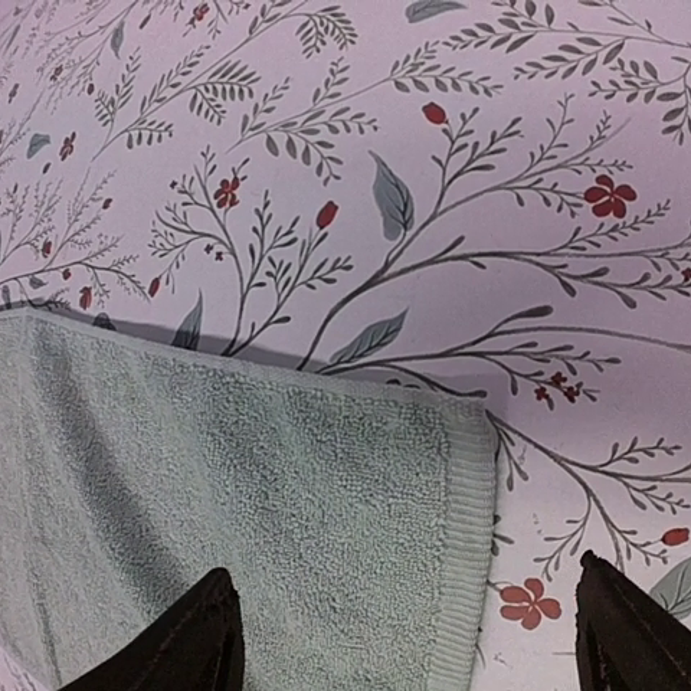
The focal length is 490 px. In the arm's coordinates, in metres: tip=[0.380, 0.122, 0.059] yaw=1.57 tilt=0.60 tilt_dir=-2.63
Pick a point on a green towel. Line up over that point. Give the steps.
Green towel: pixel (117, 467)
Going straight down, the gripper lands at: (460, 527)
Error right in the image ≈ -0.155 m
Error up in the image ≈ 0.007 m
Image right, in the arm's axes = (cos(yaw), sin(yaw)) = (cos(1.57), sin(1.57)) = (0.001, 1.000)
Image up, in the arm's axes = (-sin(yaw), cos(yaw)) = (-1.000, 0.001)
Move = error right × image right + error up × image up = -0.155 × (0.001, 1.000) + 0.007 × (-1.000, 0.001) = (-0.007, -0.155) m
New position = tip + move = (0.380, 0.122) + (-0.007, -0.155) = (0.373, -0.033) m
Distance to move = √((-0.007)² + (-0.155)²) = 0.155 m
Already lined up (within 0.02 m)? 0.155 ≥ 0.02, so no
